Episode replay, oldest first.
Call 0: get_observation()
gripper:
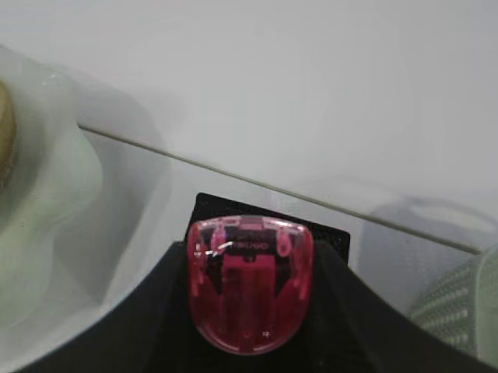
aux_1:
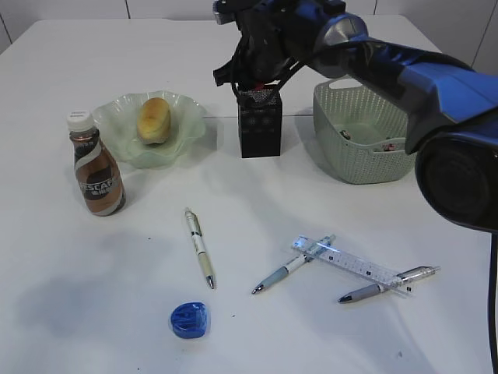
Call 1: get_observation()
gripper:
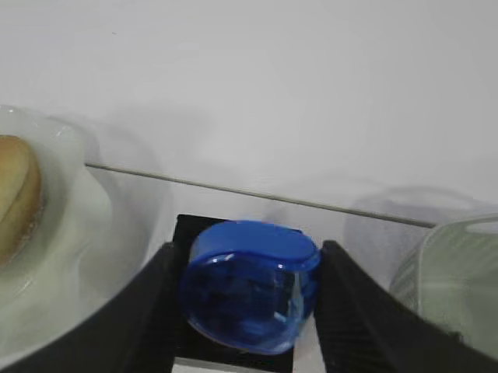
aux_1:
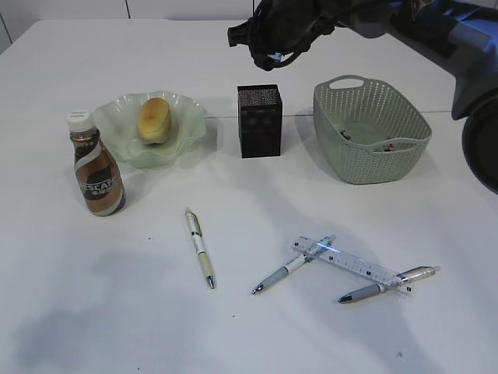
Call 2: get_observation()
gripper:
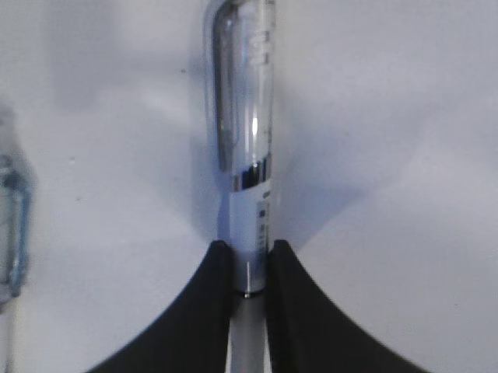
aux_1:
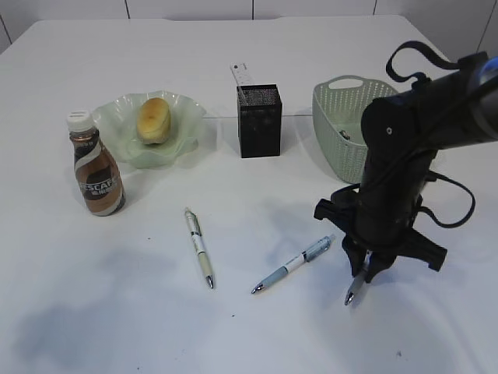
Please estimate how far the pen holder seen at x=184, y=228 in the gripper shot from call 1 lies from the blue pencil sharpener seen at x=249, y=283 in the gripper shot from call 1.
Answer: 11.6 centimeters
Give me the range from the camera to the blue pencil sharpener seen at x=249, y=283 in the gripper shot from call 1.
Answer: 10.6 centimeters
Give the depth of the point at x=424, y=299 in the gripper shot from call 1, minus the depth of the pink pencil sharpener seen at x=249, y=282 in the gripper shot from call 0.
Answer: 19.6 centimeters
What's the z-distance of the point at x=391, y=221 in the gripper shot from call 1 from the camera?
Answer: 33.6 centimeters
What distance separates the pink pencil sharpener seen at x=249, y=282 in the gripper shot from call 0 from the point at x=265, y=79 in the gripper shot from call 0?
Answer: 27.6 centimeters
